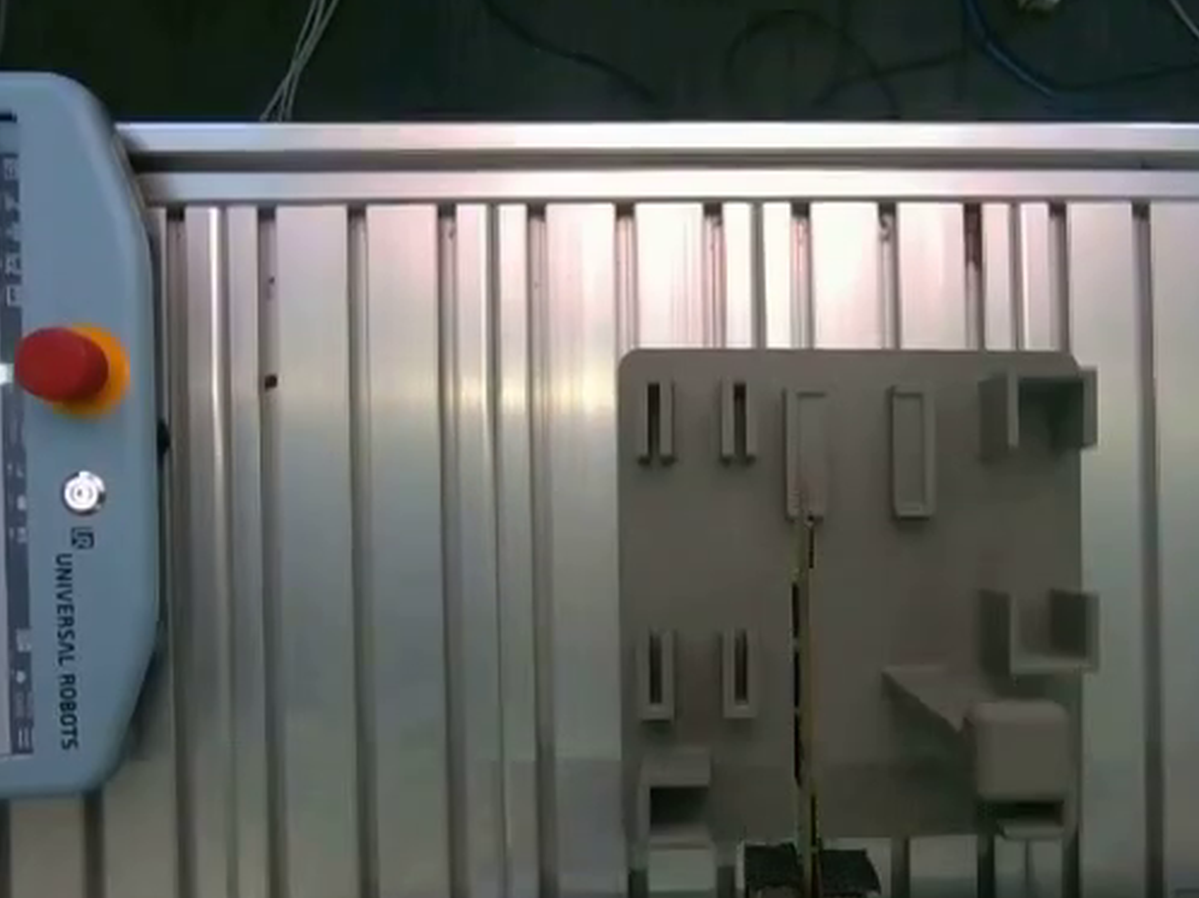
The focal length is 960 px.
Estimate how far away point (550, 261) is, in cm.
42.7
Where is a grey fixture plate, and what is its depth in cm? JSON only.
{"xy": [940, 586], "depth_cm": 42.5}
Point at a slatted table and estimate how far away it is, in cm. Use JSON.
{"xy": [408, 535], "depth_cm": 42.2}
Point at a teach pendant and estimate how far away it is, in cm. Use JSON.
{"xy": [63, 439], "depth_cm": 38.2}
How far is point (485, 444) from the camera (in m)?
0.42
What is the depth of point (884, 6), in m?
1.27
